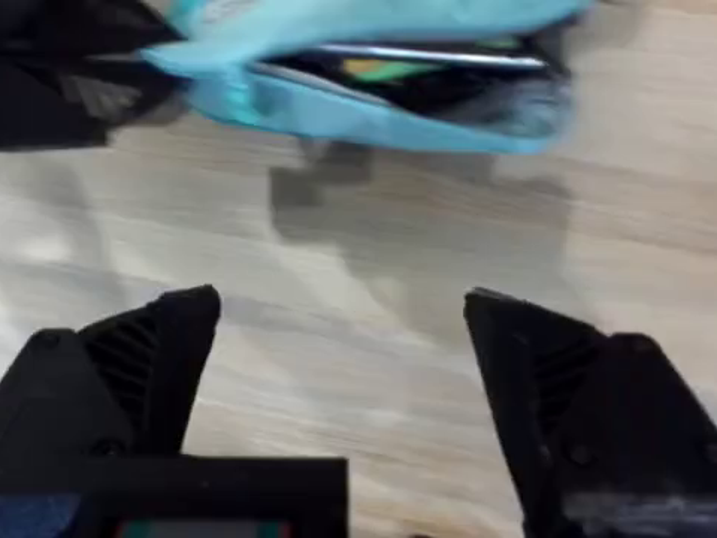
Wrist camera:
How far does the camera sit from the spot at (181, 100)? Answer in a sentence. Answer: The camera's distance to the spot at (181, 100) comes out to 35.1 centimeters.
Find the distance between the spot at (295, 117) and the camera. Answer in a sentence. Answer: The camera is separated from the spot at (295, 117) by 27.6 centimeters.
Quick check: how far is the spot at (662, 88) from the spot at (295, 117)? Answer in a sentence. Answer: A straight line from the spot at (662, 88) to the spot at (295, 117) would be 21.7 centimeters long.
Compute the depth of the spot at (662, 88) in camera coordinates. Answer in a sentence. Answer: The spot at (662, 88) lies at roughly 32.4 centimeters from the camera.
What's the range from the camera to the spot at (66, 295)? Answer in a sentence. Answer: From the viewpoint of this photo, the spot at (66, 295) is 41.0 centimeters away.
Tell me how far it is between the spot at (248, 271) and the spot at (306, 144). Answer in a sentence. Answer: distance from the spot at (248, 271) to the spot at (306, 144) is roughly 10.1 centimeters
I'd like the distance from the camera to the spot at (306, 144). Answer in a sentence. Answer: The photo places the spot at (306, 144) at a depth of 35.3 centimeters.
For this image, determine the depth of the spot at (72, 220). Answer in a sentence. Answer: Seen from the camera, the spot at (72, 220) lies at a depth of 38.8 centimeters.
